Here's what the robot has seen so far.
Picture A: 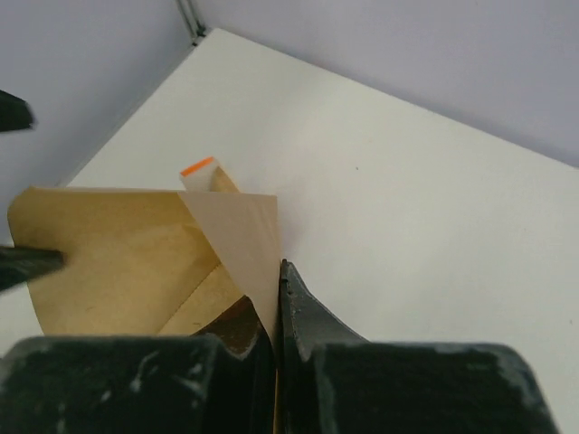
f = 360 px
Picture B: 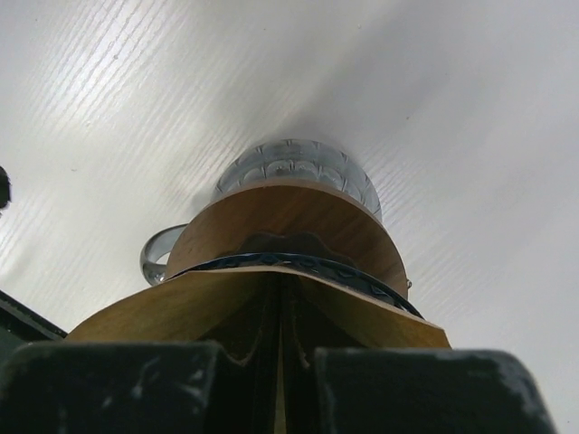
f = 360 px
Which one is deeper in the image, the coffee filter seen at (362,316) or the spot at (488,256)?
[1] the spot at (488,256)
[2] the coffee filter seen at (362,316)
[1] the spot at (488,256)
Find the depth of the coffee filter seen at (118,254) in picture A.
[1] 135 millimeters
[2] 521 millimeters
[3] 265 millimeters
[1] 135 millimeters
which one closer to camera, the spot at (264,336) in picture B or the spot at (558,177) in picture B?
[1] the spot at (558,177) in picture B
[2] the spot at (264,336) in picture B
[2] the spot at (264,336) in picture B
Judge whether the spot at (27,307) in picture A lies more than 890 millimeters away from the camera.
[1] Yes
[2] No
[2] No
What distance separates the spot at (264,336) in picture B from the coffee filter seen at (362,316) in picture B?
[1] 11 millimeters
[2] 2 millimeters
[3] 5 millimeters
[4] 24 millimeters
[4] 24 millimeters
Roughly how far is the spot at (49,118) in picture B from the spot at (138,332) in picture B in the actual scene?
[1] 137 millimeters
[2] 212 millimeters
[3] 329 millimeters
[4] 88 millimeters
[2] 212 millimeters
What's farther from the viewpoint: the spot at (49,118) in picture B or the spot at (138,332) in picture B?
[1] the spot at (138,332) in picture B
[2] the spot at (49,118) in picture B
[2] the spot at (49,118) in picture B
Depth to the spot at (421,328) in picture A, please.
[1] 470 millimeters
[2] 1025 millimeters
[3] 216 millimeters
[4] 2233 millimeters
[1] 470 millimeters
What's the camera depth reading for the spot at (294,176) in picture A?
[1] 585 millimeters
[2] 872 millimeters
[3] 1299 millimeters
[1] 585 millimeters
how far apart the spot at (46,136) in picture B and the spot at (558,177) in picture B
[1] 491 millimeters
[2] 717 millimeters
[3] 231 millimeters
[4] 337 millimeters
[4] 337 millimeters
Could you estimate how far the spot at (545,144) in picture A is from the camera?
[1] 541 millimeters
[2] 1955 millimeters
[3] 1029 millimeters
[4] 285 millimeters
[1] 541 millimeters
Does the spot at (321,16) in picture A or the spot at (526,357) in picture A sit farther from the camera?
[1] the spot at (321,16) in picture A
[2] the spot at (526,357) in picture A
[1] the spot at (321,16) in picture A
